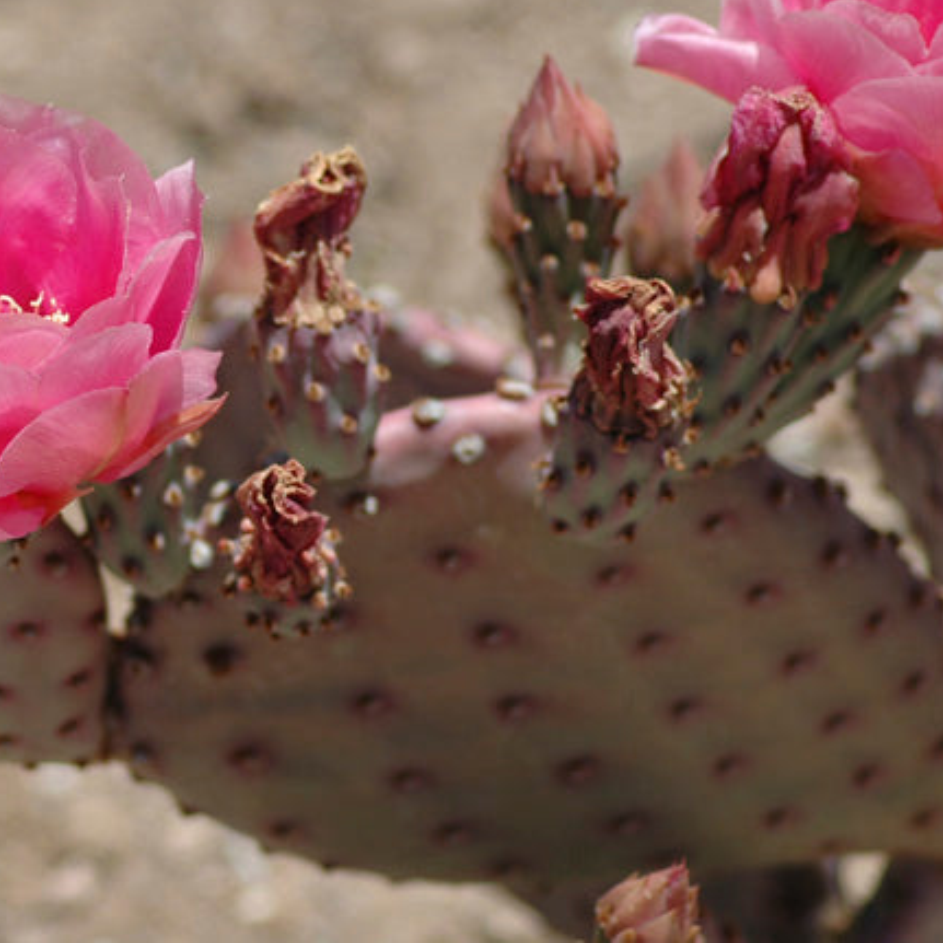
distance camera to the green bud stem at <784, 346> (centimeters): 48.2
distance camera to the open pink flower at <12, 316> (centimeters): 41.3
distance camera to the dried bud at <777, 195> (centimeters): 45.4
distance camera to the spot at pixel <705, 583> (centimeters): 53.6
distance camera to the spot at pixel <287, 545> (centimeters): 46.6
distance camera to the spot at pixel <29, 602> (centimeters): 51.4
